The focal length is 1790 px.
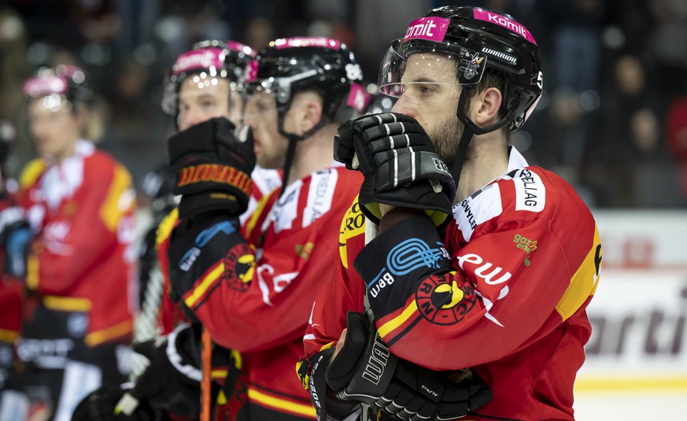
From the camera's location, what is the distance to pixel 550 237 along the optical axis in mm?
2803

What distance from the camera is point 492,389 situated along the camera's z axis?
2.92m

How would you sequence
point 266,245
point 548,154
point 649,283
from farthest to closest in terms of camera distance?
point 548,154 → point 649,283 → point 266,245

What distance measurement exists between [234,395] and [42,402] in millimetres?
4379

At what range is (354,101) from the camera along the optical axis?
4508 millimetres

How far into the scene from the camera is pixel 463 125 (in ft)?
10.3

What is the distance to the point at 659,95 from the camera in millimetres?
12070

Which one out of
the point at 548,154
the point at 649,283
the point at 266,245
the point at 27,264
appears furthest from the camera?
the point at 548,154

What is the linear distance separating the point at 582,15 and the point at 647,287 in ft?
10.7

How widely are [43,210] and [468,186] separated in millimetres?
5489

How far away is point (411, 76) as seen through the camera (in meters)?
3.21

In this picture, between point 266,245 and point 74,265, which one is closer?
point 266,245

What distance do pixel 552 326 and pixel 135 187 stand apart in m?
8.40

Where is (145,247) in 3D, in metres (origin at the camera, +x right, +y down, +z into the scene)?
(-0.73, 0.14, 6.58)

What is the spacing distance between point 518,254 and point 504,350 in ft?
0.49

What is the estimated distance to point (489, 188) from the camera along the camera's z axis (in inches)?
118

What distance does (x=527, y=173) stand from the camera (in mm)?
3037

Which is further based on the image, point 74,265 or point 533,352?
point 74,265

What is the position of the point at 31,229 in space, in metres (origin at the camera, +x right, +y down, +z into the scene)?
(-1.39, 0.08, 7.99)

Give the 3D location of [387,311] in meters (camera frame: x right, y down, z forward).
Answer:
(0.07, 0.16, 2.78)

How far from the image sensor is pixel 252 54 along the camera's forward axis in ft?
15.9

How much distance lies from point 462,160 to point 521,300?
474mm
